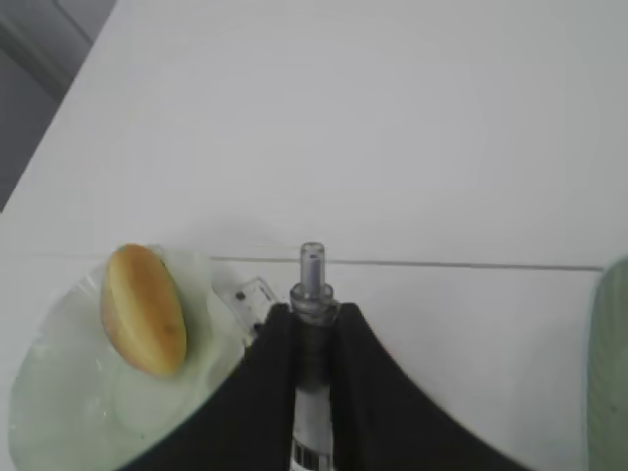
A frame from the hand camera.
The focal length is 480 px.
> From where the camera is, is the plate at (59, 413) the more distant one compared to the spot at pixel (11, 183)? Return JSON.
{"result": false}
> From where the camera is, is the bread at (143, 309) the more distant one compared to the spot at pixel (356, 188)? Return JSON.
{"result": false}
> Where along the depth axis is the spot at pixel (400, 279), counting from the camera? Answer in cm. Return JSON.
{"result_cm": 40.3}
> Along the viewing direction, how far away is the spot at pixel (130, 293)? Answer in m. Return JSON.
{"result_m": 0.409}
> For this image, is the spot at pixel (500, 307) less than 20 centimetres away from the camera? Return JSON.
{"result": false}
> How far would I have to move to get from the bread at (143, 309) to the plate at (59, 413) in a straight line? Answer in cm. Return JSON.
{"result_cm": 13.0}
